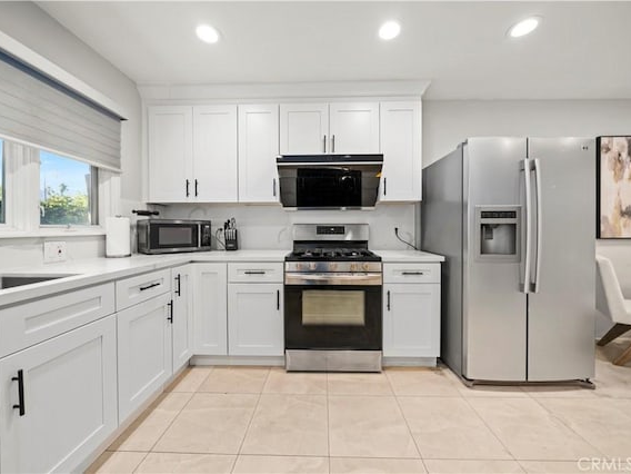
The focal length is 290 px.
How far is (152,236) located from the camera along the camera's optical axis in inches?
91.9

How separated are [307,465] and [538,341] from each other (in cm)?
178

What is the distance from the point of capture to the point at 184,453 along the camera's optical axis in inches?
58.3

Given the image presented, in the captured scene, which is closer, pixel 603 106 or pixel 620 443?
pixel 620 443

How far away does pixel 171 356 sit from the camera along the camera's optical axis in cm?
202

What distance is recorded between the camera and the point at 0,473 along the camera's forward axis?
94 cm

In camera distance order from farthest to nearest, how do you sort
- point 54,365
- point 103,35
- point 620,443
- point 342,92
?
point 342,92 > point 103,35 > point 620,443 > point 54,365

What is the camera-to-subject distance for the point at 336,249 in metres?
2.79

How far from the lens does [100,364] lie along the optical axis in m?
1.38

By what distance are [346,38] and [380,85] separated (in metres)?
0.68

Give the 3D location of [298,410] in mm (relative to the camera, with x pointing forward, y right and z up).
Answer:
(1842, -110, -1088)

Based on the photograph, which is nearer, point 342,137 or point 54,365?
point 54,365

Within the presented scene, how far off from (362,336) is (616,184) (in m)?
2.90

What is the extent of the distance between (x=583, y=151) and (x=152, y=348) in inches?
123

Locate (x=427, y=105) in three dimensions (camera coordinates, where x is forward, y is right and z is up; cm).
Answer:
(298, 114, 135)

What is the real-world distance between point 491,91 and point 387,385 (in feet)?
9.19

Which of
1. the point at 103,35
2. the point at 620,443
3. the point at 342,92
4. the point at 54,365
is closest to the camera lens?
the point at 54,365

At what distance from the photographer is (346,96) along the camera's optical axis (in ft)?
8.60

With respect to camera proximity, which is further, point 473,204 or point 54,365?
point 473,204

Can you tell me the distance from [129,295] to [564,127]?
4043 millimetres

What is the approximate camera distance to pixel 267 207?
9.92 ft

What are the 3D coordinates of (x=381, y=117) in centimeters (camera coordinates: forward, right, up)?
(263, 59, 108)

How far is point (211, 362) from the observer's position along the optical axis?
242cm
